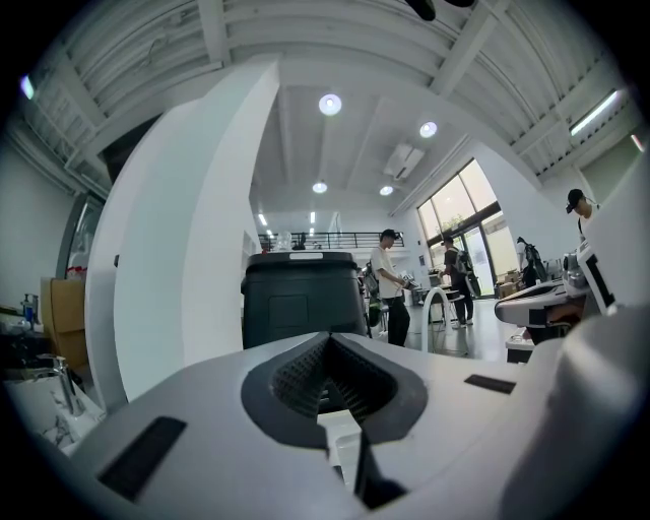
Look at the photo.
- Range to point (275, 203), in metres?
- 5.88 metres.
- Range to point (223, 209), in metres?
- 0.31 metres.
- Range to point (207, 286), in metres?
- 0.24 metres.
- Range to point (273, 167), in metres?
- 5.07 metres.
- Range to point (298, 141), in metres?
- 4.25 metres.
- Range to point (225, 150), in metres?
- 0.28 metres.
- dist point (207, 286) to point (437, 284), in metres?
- 3.40 metres.
